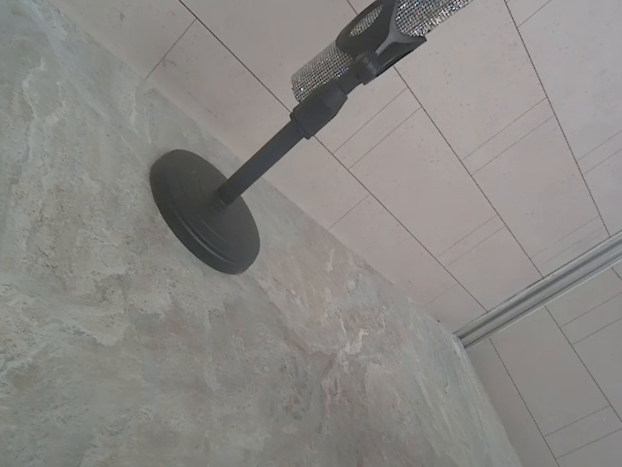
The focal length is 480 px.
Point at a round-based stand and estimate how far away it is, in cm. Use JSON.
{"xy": [216, 230], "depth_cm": 36.4}
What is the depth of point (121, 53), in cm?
45.4
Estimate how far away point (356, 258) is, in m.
0.644
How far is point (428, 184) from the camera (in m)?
0.658
